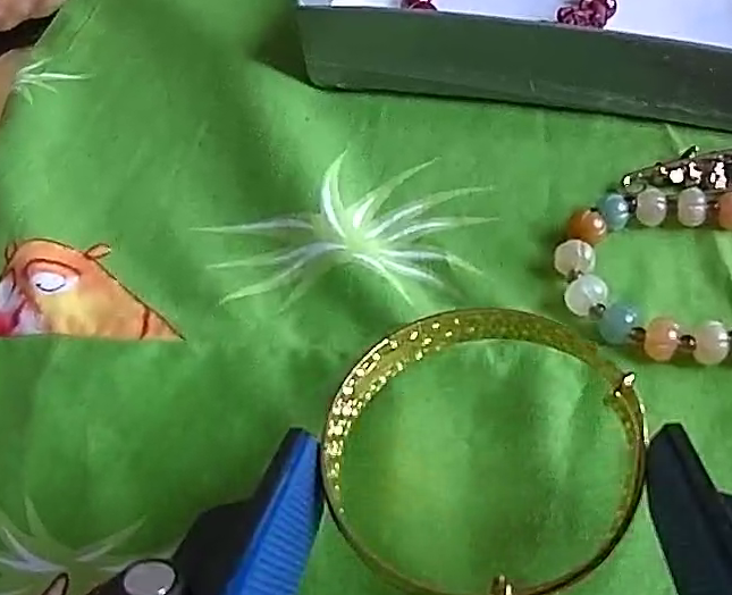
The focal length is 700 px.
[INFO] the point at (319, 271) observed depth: 7.1 inches
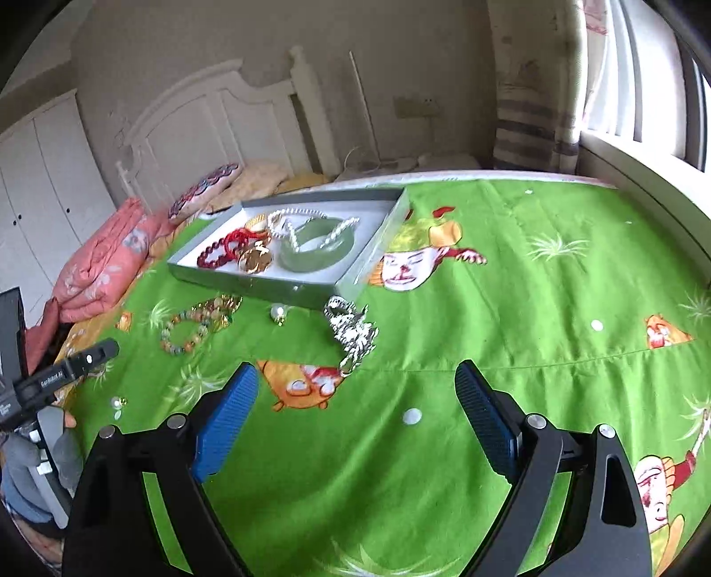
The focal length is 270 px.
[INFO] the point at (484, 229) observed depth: 9.9 inches
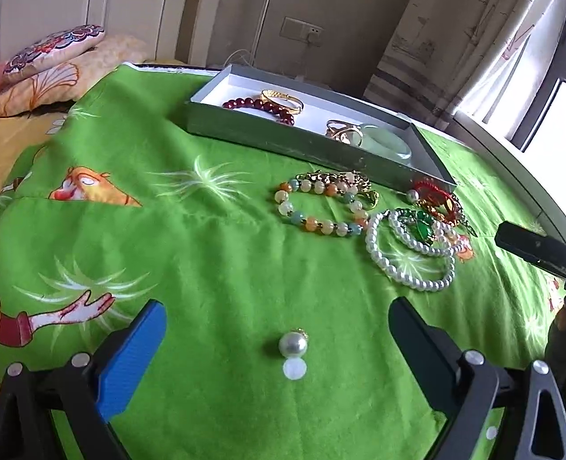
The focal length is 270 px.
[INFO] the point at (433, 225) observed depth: 8.9 inches
